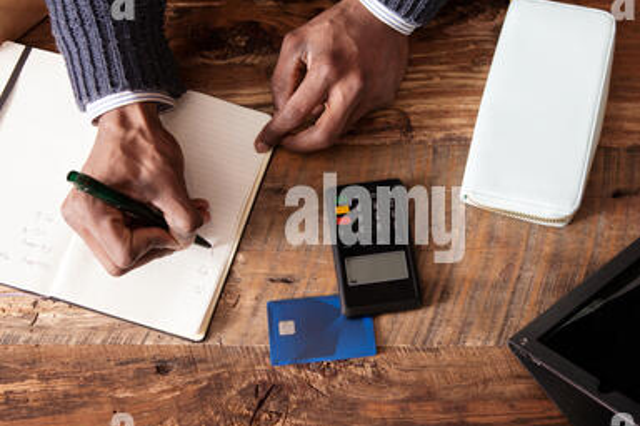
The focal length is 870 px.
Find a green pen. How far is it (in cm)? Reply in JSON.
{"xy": [124, 203], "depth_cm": 67.9}
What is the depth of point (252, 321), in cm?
72.9
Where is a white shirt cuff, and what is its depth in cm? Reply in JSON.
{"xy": [127, 100], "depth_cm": 71.5}
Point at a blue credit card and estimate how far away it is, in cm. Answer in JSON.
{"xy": [315, 331], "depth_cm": 72.6}
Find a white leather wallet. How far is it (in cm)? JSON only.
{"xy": [540, 112], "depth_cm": 71.3}
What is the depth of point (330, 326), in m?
0.727
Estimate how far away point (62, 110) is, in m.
0.759
